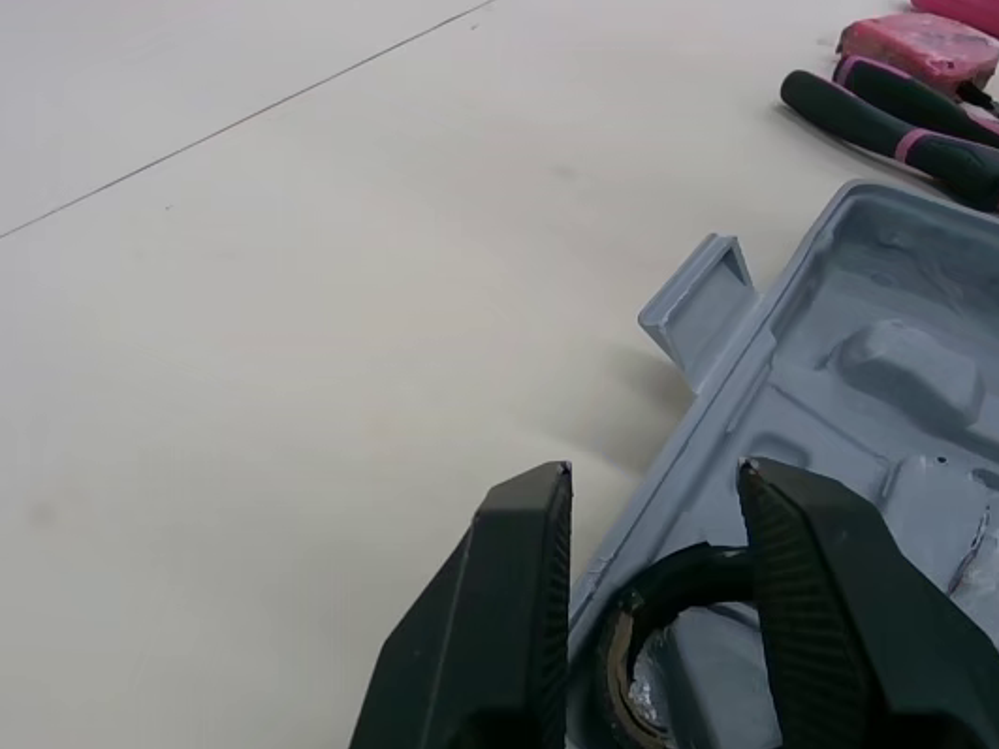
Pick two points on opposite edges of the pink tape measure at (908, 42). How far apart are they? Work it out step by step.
Physical span ≈ 6.6 cm
Edges: (855, 23), (995, 74)
Span in pixels = √((995 − 855)² + (74 − 23)²) = 149 px
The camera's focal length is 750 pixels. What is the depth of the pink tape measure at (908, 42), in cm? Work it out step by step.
Depth = focal length × physical span / span in pixels = 750 × 6.6 / 149 = 33.2 cm
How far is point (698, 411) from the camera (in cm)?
15.3
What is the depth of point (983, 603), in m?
0.139
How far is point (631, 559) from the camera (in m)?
0.132
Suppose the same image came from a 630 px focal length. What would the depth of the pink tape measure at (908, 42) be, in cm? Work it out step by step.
Depth = focal length × physical span / span in pixels = 630 × 6.6 / 149 = 27.9 cm
